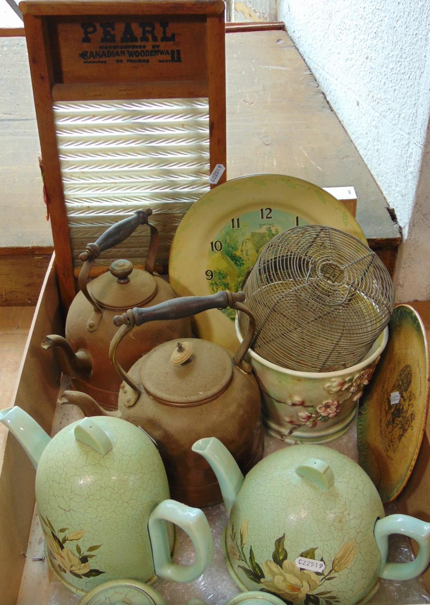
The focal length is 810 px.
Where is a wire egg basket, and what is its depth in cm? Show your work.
Location: (317, 300)
Endpoints: (254, 351), (374, 253)
Span in pixels = √((374 − 254)² + (351 − 253)²) = 155 px
True span ≈ 21.0 cm
Distance from the camera = focal length × true span ÷ span in pixels = 810 × 21.0 ÷ 155 = 109.7 cm
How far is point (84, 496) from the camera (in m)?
0.908
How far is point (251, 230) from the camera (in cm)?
124.4
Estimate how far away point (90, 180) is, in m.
1.234
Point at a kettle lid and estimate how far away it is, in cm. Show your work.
Location: (186, 372)
Endpoints: (140, 376), (232, 368)
Span in pixels = √((232 − 140)² + (376 − 368)²) = 92 px
True span ≈ 11.7 cm
Distance from the camera = focal length × true span ÷ span in pixels = 810 × 11.7 ÷ 92 = 103.0 cm
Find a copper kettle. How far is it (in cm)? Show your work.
Location: (189, 397)
Endpoints: (162, 303), (218, 501)
Span in pixels = √((218 − 162)² + (501 − 303)²) = 206 px
True span ≈ 26.1 cm
Distance from the camera = focal length × true span ÷ span in pixels = 810 × 26.1 ÷ 206 = 102.6 cm
